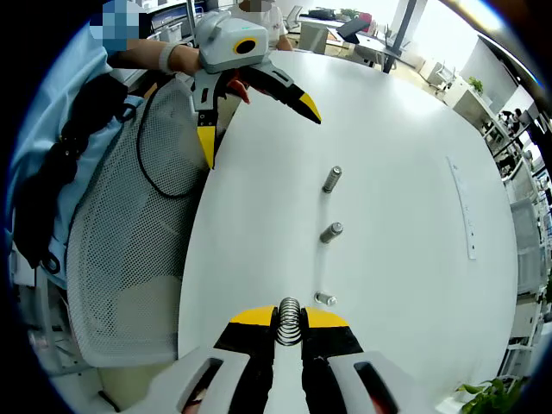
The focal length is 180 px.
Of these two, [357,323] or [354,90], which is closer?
[357,323]

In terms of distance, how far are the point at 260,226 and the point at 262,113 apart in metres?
0.247

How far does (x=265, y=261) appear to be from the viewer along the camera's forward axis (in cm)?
24.5

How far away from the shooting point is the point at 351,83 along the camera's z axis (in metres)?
0.412

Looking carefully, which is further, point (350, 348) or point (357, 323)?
point (357, 323)

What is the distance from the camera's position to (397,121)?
1.203ft

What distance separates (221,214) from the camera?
0.862 feet

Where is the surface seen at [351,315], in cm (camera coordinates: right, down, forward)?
(9.6, 13.5, 22.6)

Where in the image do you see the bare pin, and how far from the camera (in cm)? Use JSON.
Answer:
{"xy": [325, 300], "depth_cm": 19.5}

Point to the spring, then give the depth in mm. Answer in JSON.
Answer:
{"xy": [288, 320], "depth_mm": 96}

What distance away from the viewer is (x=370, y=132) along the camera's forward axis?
338 millimetres

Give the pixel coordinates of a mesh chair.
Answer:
(129,250)

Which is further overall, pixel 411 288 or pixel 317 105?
pixel 317 105

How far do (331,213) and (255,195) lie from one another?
11.9cm

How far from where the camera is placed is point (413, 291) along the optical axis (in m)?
0.238

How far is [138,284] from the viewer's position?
0.187m

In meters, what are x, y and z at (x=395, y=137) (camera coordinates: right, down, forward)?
(0.261, -0.198, 0.342)

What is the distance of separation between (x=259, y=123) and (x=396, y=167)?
0.291 metres

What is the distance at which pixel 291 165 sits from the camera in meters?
0.296

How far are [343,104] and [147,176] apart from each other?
438mm
